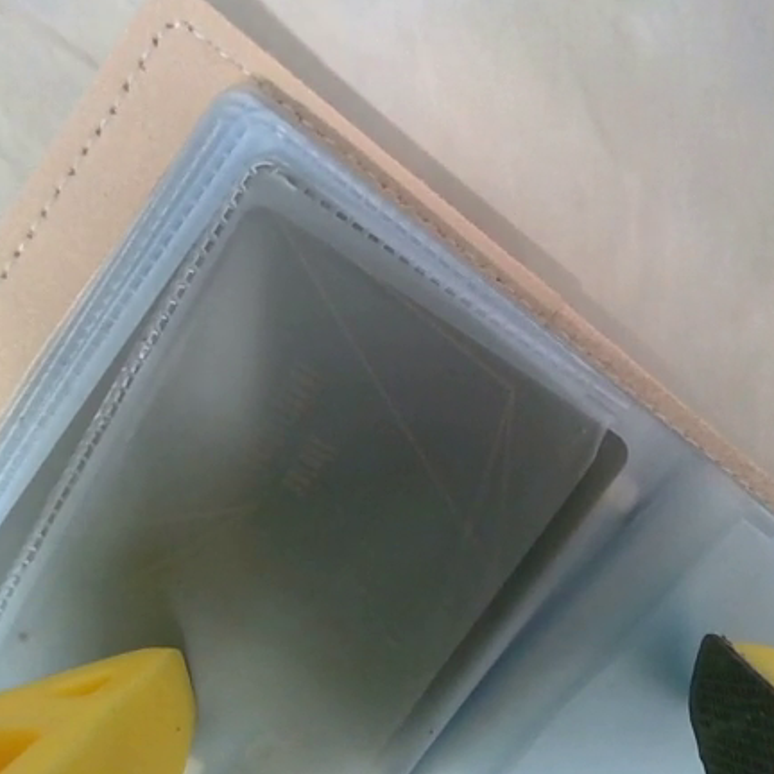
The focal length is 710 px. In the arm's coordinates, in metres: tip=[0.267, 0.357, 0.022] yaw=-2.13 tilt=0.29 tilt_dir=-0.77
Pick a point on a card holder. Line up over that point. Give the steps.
Card holder: at (33, 291)
Where the gripper would land: (442, 663)
Offset right in the image ≈ -0.052 m
Offset up in the image ≈ 0.051 m
Image right, in the arm's axes = (cos(yaw), sin(yaw)) = (cos(-2.13), sin(-2.13)) = (-0.531, -0.848)
Image up, in the arm's axes = (-sin(yaw), cos(yaw)) = (0.848, -0.531)
Move = offset right * image right + offset up * image up = -0.052 * (-0.531, -0.848) + 0.051 * (0.848, -0.531) = (0.071, 0.017) m
Target = tip + move = (0.267, 0.357) + (0.071, 0.017) = (0.338, 0.374) m
Length of the move = sqrt(0.071^2 + 0.017^2) = 0.073 m
Lined up to begin with (within 0.02 m)? 0.073 >= 0.02, so no
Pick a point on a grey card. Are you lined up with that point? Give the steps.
Grey card: at (319, 525)
Where the gripper would land: (442, 663)
Offset right in the image ≈ -0.016 m
Offset up in the image ≈ 0.020 m
Image right, in the arm's axes = (cos(yaw), sin(yaw)) = (cos(-2.13), sin(-2.13)) = (-0.531, -0.848)
Image up, in the arm's axes = (-sin(yaw), cos(yaw)) = (0.848, -0.531)
Move = offset right * image right + offset up * image up = -0.016 * (-0.531, -0.848) + 0.020 * (0.848, -0.531) = (0.025, 0.003) m
Target = tip + move = (0.267, 0.357) + (0.025, 0.003) = (0.292, 0.360) m
Length of the move = sqrt(0.025^2 + 0.003^2) = 0.025 m
Lined up (within 0.02 m)? 0.025 >= 0.02, so no
